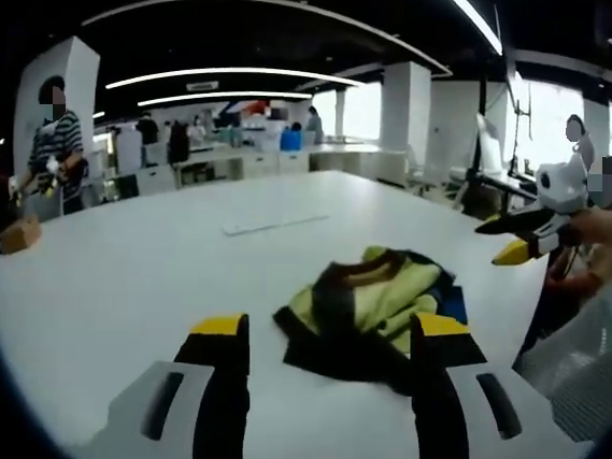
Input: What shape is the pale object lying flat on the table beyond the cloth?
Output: It is a long, thin, straight strip.
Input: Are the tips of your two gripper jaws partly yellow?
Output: Yes, they are.
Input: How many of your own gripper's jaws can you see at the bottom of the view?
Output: Two.
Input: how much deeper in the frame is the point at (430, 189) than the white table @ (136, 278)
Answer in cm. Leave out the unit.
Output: 269.3
